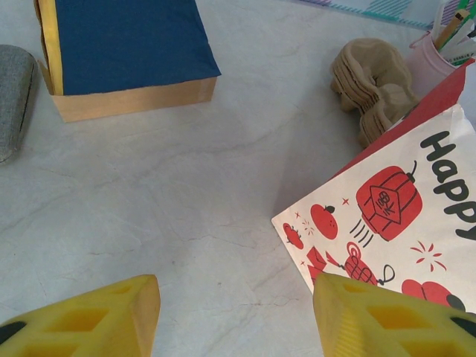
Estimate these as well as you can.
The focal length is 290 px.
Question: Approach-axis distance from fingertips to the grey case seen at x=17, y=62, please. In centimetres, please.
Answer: 31.5

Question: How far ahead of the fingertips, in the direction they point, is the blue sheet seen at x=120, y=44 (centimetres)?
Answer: 37.7

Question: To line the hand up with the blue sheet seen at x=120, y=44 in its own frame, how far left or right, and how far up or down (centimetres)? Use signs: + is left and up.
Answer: (15.8, 6.4)

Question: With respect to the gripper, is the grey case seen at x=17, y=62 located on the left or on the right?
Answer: left

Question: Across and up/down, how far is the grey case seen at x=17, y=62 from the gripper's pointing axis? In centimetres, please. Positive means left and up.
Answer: (26.6, 4.5)

